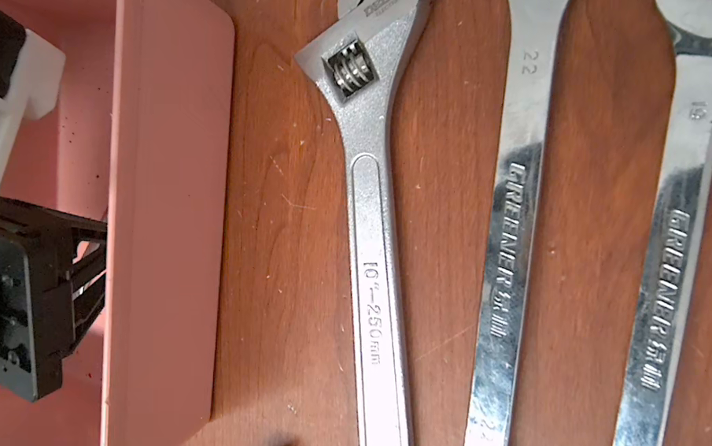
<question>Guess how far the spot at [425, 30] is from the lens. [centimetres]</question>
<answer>23.1</answer>
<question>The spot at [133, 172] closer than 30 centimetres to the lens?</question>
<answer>Yes.</answer>
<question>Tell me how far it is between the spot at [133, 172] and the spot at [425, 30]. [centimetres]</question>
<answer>13.3</answer>
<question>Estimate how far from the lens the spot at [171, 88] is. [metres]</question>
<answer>0.221</answer>
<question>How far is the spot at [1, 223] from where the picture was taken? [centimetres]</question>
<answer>21.8</answer>
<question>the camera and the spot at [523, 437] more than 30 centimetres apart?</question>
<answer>No.</answer>
